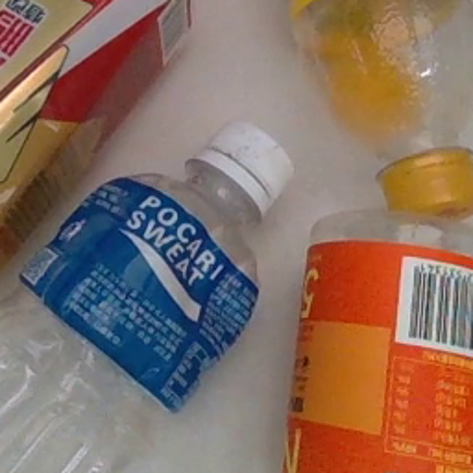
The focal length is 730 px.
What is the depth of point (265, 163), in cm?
23.7
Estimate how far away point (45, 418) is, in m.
0.200
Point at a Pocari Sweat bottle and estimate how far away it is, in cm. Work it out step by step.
Pixel: (141, 292)
Endpoints: (17, 294), (156, 416)
Size in pixels = √((156 − 17)² + (416 − 294)²) = 185 px
True size ≈ 5.5 cm
Depth = focal length × true size ÷ size in pixels = 730 × 5.5 ÷ 185 = 21.7 cm
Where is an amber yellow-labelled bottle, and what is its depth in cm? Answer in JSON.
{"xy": [383, 15], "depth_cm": 24.1}
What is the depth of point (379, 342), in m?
0.198
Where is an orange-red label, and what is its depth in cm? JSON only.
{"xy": [390, 424], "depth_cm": 19.0}
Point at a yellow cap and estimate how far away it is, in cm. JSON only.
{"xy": [436, 181], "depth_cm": 23.2}
